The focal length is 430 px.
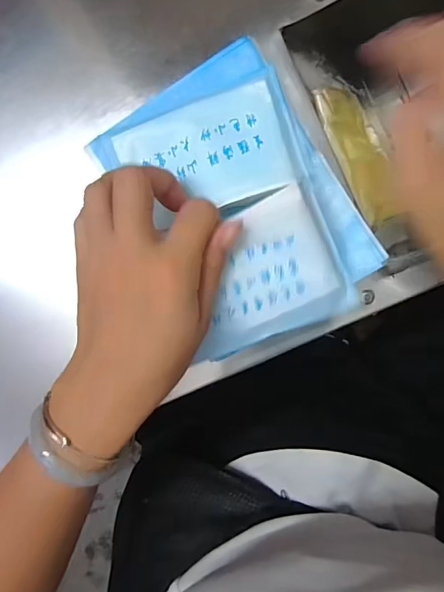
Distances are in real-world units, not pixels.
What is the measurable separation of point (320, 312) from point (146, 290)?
0.356ft

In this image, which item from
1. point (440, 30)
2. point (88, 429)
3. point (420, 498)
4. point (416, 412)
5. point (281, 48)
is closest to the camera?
point (440, 30)

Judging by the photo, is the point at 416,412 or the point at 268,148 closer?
the point at 268,148

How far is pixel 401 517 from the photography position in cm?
34.6

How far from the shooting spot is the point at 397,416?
1.582 ft

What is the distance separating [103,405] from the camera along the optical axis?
0.221 m

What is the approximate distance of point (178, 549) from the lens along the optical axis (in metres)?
0.328

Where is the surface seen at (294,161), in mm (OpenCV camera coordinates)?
(42, -78, 253)

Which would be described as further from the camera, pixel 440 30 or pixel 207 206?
pixel 207 206

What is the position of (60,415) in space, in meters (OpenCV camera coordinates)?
(-0.085, 0.063, 0.228)

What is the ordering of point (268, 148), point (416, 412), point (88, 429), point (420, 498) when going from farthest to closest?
1. point (416, 412)
2. point (420, 498)
3. point (268, 148)
4. point (88, 429)

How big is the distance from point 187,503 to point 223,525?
3.8 cm

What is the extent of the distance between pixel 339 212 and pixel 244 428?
0.290m

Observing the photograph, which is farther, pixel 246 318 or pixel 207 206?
pixel 246 318

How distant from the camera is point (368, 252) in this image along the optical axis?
25.9 cm

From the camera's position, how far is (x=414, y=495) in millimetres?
351

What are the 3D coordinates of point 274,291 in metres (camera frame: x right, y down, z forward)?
(0.030, -0.003, 0.251)

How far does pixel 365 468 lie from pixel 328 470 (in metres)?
0.029

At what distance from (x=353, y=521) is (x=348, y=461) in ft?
0.144

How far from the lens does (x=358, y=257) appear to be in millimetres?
260

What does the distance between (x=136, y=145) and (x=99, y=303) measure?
0.108m

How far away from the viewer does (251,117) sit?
255 millimetres

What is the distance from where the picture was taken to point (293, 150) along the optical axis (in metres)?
0.254
